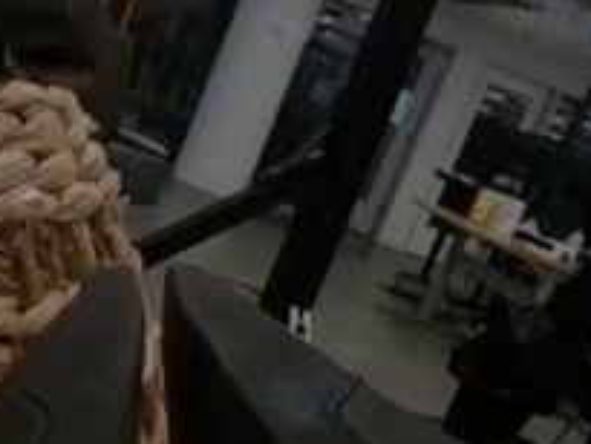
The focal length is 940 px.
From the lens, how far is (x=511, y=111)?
5.359 m

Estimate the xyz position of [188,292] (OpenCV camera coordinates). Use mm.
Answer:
(-11, 7, 99)

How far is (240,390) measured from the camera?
0.255ft

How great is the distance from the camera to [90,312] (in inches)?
3.53

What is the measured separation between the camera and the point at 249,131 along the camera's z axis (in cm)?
519.8

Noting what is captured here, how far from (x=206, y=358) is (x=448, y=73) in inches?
210.41

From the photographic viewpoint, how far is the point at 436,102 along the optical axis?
208.85 inches

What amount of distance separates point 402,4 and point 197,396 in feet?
2.443

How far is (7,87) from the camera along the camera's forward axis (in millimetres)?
199

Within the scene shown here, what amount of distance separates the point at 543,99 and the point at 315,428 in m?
5.516

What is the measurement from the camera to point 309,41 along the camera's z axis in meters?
5.270

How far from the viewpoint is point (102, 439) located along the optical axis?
0.066 metres

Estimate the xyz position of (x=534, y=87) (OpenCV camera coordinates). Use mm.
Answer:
(1242, -731, 5393)

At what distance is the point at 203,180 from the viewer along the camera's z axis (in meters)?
5.159

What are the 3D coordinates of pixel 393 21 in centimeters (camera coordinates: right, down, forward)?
(7.7, -16.7, 80.4)
